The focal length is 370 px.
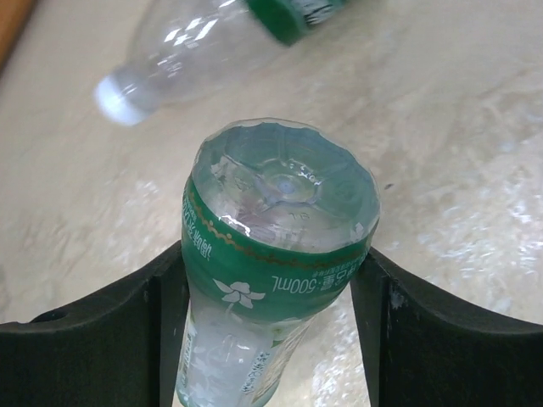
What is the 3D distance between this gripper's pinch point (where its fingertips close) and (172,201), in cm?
14.0

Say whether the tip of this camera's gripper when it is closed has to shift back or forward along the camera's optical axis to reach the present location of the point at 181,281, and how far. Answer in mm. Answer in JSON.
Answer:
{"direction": "back", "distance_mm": 24}

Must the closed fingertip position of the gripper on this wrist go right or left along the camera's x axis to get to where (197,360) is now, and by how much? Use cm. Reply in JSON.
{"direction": "left", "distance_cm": 3.0}

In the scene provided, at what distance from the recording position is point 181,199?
265 millimetres

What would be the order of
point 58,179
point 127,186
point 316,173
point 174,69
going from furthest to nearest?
point 58,179 > point 127,186 > point 174,69 > point 316,173

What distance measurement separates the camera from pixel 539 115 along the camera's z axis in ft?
0.593

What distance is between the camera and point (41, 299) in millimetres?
343

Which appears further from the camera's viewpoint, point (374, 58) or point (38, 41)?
point (38, 41)

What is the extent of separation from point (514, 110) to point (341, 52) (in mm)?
95

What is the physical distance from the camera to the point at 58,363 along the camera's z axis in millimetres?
56

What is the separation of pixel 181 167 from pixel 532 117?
0.211 meters

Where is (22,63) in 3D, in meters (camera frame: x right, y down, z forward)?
(-0.196, -0.111, 0.289)

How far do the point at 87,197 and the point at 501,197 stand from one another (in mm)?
290

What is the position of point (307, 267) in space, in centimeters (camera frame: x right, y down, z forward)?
(1.0, 1.8, 10.1)

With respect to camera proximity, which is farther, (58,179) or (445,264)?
(58,179)

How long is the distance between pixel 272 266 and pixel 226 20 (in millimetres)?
182

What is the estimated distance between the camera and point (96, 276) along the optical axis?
0.311 metres

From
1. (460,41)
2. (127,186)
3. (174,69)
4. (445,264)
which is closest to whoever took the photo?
(460,41)

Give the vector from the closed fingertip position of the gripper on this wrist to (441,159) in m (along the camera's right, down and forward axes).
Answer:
(0.093, -0.042, 0.051)

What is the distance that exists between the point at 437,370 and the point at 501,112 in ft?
0.546

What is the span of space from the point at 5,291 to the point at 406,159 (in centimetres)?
38.8

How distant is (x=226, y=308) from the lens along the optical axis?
115 mm

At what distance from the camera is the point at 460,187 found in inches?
7.88

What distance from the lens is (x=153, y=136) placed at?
26.1 cm

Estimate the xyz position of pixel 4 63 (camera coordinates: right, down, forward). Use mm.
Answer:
(-209, -110, 287)

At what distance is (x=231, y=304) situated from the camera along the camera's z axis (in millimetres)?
113
